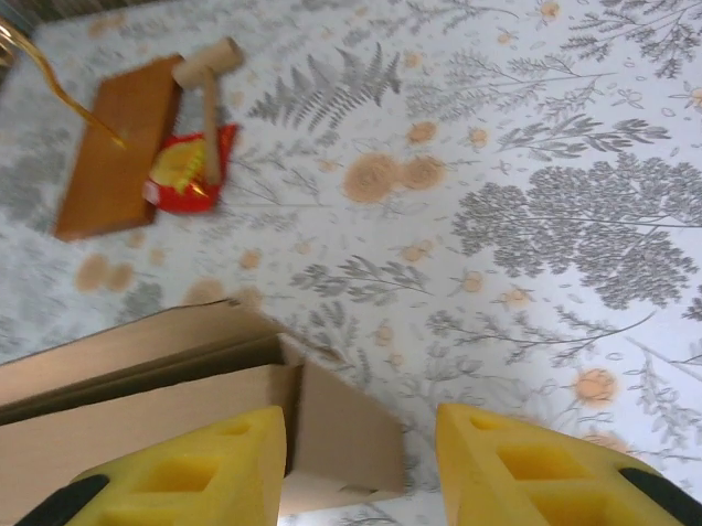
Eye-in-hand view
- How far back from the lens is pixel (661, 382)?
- Approximately 23.1 centimetres.
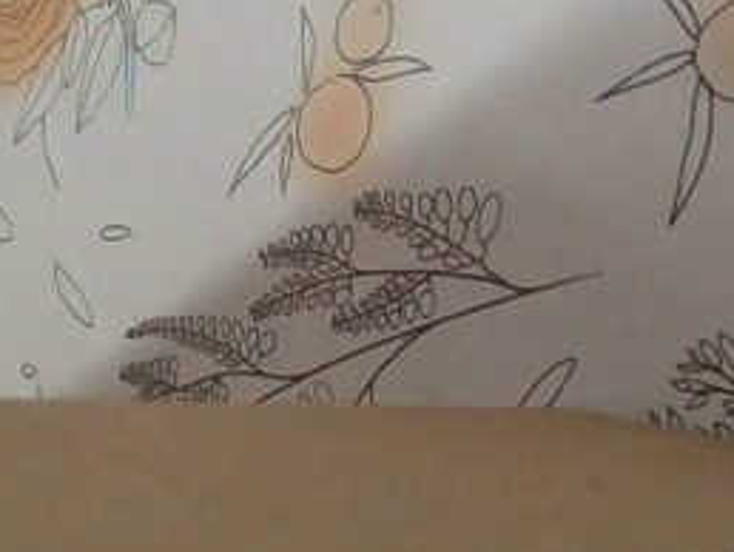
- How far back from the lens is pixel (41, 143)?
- Approximately 16.4 centimetres.
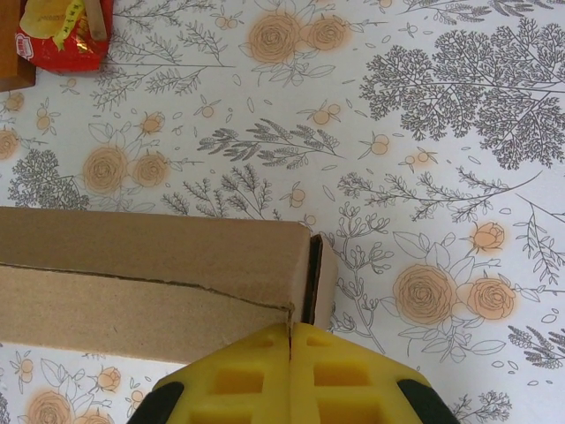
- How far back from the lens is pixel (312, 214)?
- Approximately 24.6 centimetres.
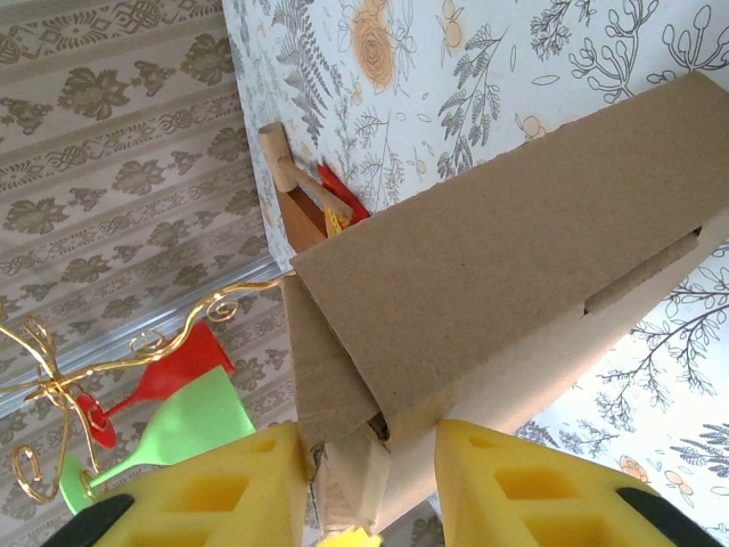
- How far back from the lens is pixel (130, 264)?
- Approximately 74.1 centimetres.
